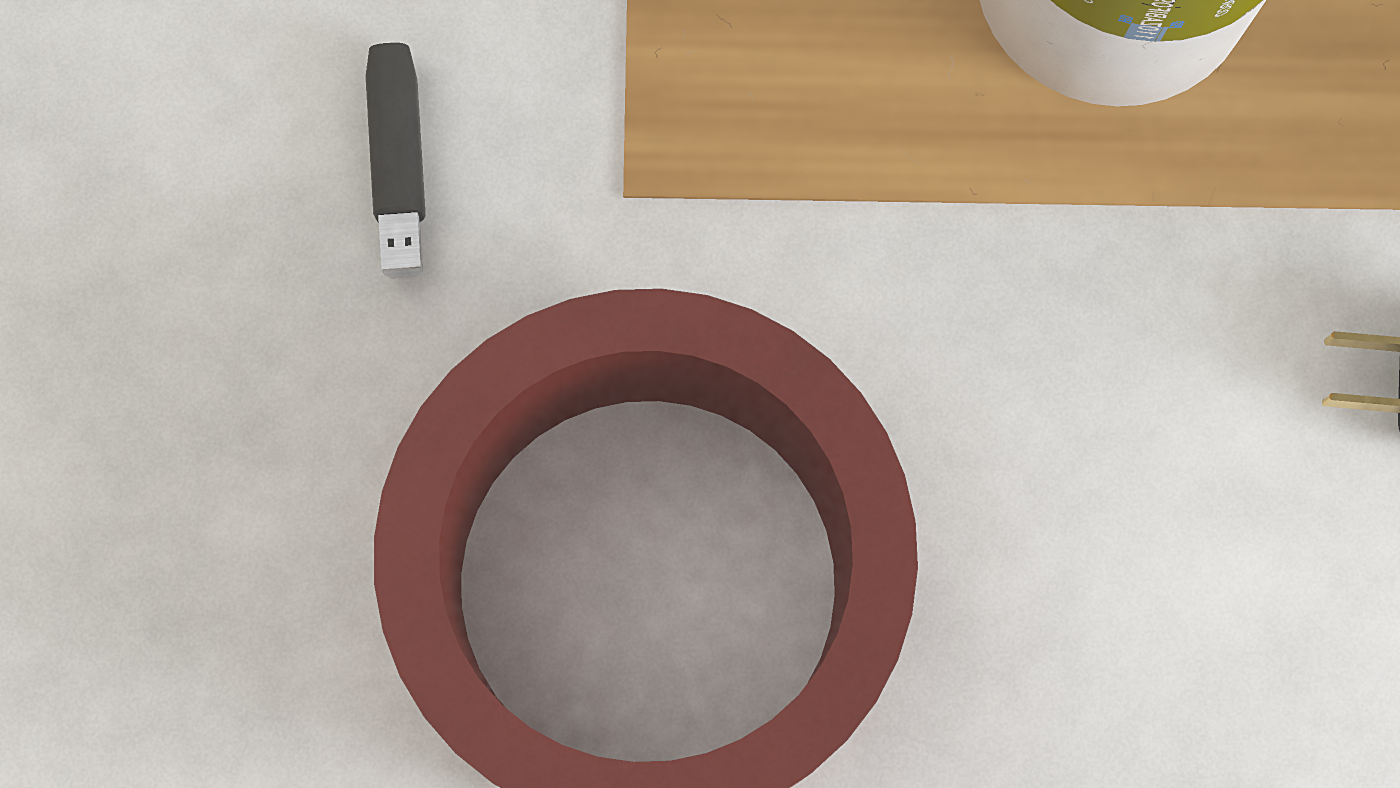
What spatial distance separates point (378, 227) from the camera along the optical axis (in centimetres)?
49.5

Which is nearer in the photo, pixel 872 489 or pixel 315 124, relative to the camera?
pixel 872 489

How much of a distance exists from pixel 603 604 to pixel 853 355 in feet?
0.240

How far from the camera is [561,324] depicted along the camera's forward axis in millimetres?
443

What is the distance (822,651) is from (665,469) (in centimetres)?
4.9

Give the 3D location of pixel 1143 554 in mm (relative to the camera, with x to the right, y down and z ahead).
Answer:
(91, 33, 484)

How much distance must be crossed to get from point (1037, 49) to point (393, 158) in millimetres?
134

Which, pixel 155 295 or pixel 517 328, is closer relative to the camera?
pixel 517 328

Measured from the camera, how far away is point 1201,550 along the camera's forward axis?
1.589ft

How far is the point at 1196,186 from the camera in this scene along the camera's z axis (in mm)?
498

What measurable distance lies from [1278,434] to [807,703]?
0.414 ft

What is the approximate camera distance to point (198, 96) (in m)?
0.501

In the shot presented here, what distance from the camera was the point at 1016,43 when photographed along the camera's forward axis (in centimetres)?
49.5

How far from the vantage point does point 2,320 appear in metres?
0.490

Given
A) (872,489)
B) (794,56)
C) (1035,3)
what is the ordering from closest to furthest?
(872,489) < (1035,3) < (794,56)

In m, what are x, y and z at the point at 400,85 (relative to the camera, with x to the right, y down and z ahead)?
(-0.062, -0.064, 0.489)

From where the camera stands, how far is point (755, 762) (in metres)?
0.427

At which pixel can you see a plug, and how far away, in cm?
(395, 157), 48.6 cm
